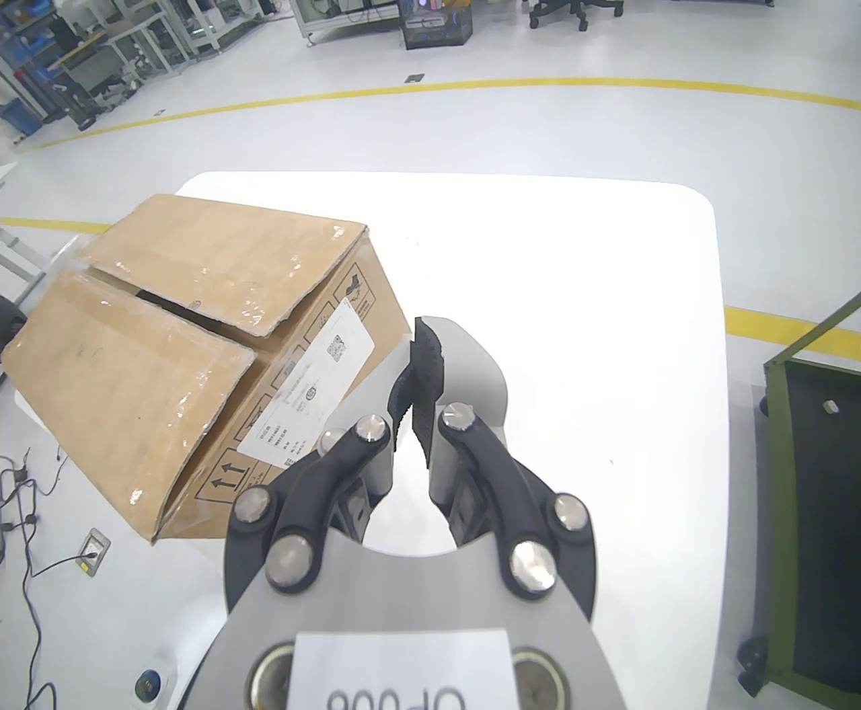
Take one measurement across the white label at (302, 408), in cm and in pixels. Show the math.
True size ≈ 13.0 cm
Edges: (265, 461), (362, 323)
Size in pixels = √((362 − 265)² + (461 − 323)²) = 169 px
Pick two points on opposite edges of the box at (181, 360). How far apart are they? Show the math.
True size ≈ 24.1 cm
Edges: (81, 470), (314, 216)
Size in pixels = √((314 − 81)² + (470 − 216)²) = 345 px
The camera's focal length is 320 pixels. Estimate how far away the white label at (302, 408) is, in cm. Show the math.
Depth = focal length × true size ÷ size in pixels = 320 × 13.0 ÷ 169 = 24.6 cm
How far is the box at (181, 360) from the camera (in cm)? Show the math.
Depth = focal length × true size ÷ size in pixels = 320 × 24.1 ÷ 345 = 22.4 cm
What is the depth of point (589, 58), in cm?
177.5
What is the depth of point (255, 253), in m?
0.256
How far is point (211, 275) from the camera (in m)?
0.248
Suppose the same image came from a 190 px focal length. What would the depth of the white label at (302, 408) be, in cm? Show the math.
Depth = focal length × true size ÷ size in pixels = 190 × 13.0 ÷ 169 = 14.6 cm
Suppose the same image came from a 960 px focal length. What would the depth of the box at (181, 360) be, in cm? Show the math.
Depth = focal length × true size ÷ size in pixels = 960 × 24.1 ÷ 345 = 67.1 cm
